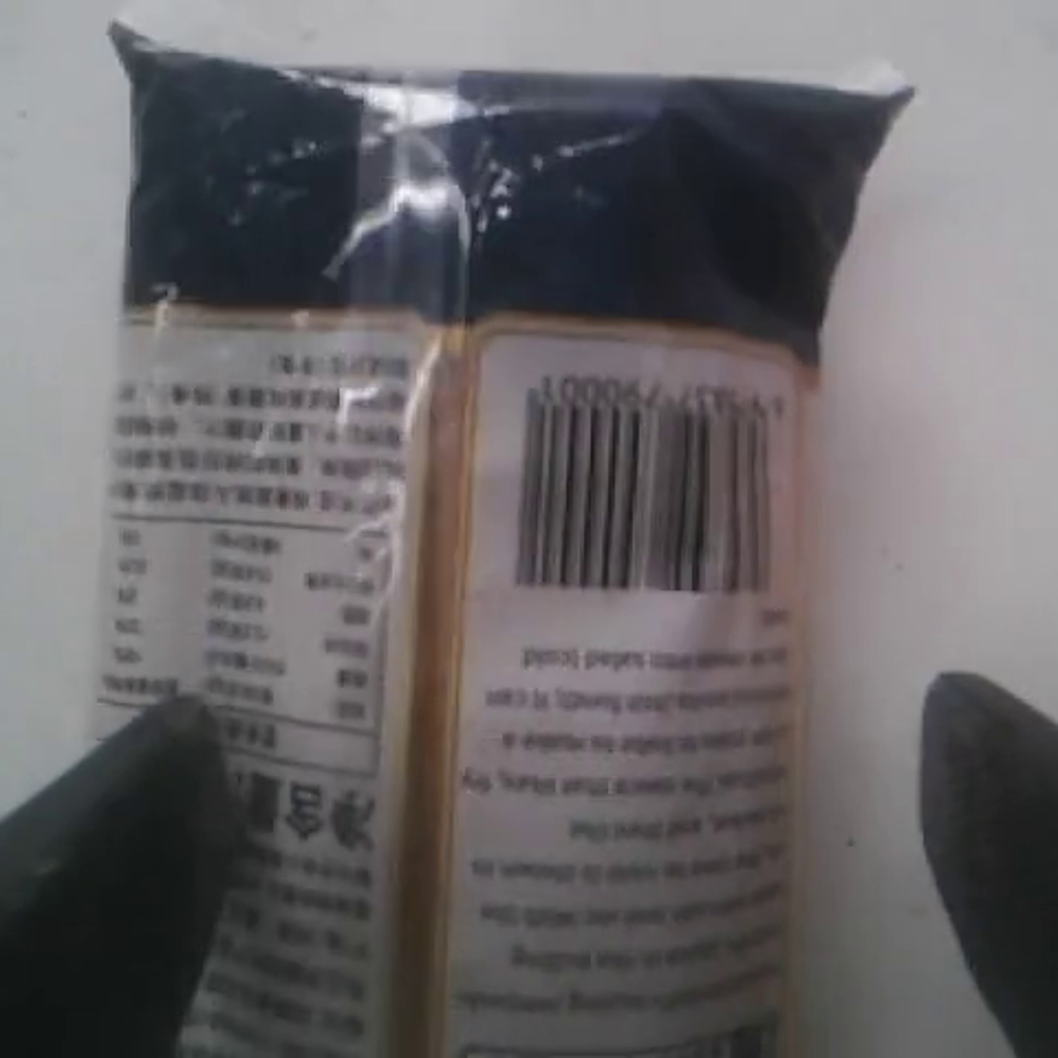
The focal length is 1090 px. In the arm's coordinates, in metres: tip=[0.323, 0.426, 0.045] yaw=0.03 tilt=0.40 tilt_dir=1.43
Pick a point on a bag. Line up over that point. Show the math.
Bag: pixel (470, 340)
Spot straight below the gripper: (581, 821)
Gap right in the picture ~ -0.013 m
Gap up in the picture ~ 0.051 m
Picture right, in the arm's axes = (cos(yaw), sin(yaw)) = (cos(0.03), sin(0.03)) = (1.000, 0.030)
Picture up, in the arm's axes = (-sin(yaw), cos(yaw)) = (-0.030, 1.000)
Move = gap right * picture right + gap up * picture up = -0.013 * (1.000, 0.030) + 0.051 * (-0.030, 1.000) = (-0.015, 0.051) m
New position = tip + move = (0.323, 0.426) + (-0.015, 0.051) = (0.308, 0.477) m
Length of the move = sqrt((-0.015)**2 + 0.051**2) = 0.053 m
Lined up before the move (within 0.02 m)? 0.053 >= 0.02, so no
